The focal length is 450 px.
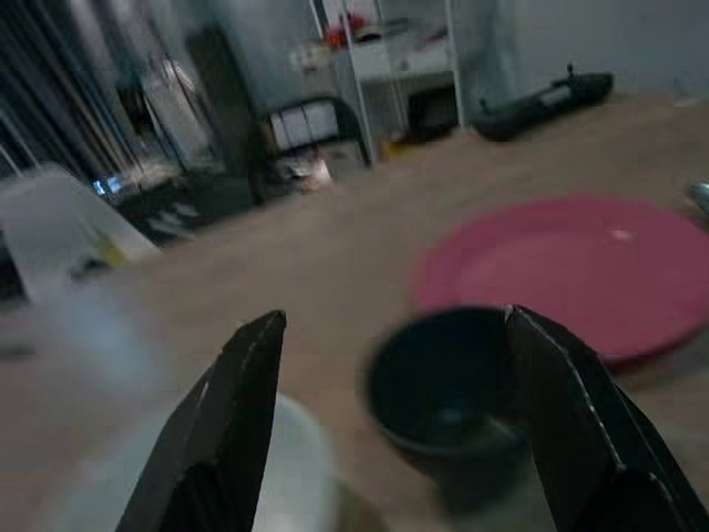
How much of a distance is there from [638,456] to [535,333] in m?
0.032

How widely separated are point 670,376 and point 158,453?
28.1cm

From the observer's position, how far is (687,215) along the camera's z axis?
0.384m

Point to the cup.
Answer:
[443,388]

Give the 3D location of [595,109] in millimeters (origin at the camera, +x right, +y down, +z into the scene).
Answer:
(328, -226, 659)

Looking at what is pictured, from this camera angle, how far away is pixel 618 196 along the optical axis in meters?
0.439

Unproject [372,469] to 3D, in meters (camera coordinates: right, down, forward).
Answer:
(0.004, 0.117, 0.265)

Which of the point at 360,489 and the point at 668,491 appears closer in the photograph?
the point at 668,491

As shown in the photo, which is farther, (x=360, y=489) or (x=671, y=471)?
(x=360, y=489)

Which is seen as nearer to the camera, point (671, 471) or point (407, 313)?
point (671, 471)

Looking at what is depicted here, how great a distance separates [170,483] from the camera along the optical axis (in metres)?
0.062

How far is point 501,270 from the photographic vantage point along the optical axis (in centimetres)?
38.9

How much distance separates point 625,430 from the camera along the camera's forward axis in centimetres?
7.0

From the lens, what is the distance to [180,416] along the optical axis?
0.074 m

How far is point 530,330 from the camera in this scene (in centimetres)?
9.8

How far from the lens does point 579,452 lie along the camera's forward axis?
75 millimetres

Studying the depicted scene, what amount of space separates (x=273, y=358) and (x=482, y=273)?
31.7 cm

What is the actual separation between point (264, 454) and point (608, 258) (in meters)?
0.345
